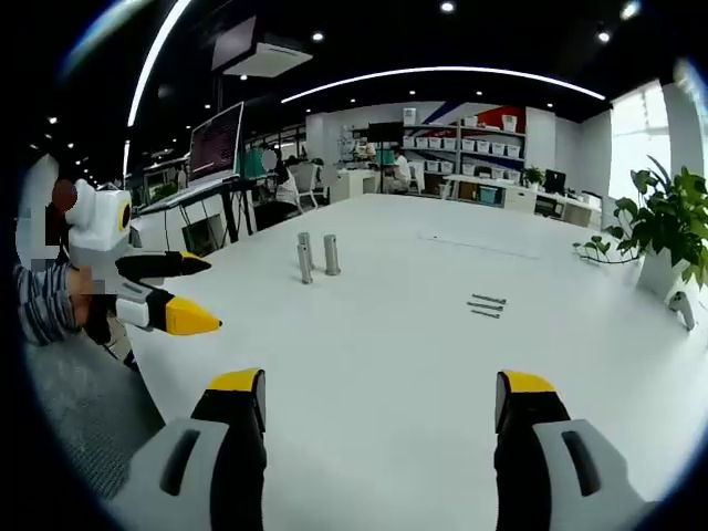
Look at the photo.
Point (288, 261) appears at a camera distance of 0.436 meters.
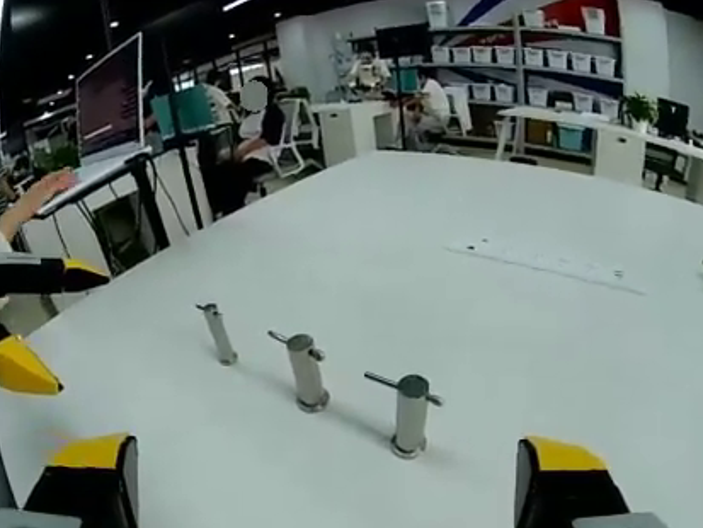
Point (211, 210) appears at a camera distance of 2.285 meters.
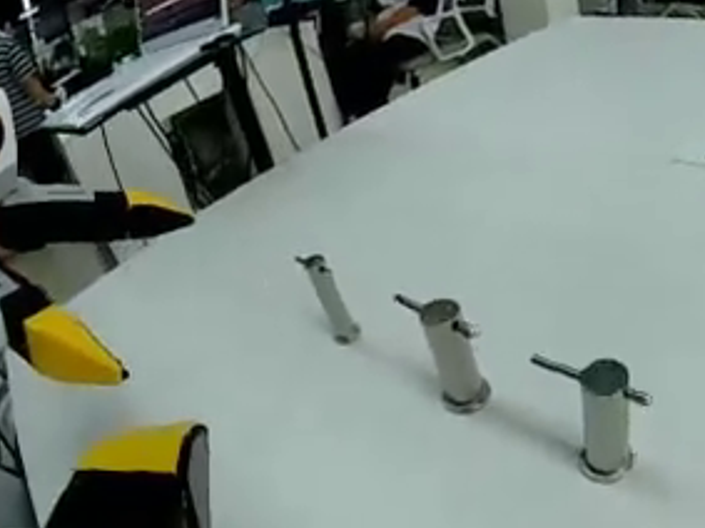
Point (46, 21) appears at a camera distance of 3.788 meters.
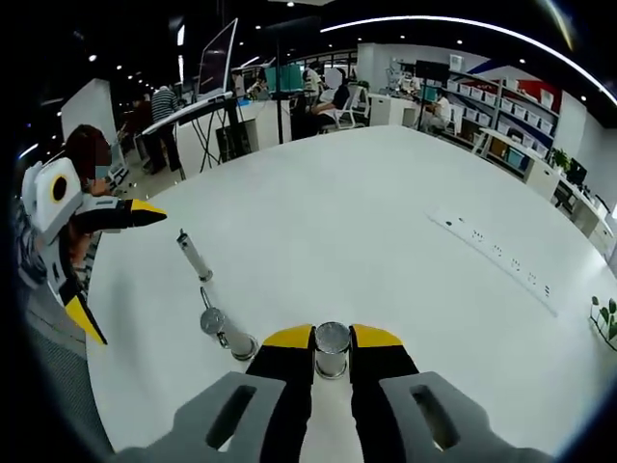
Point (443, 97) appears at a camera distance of 2.598 meters.
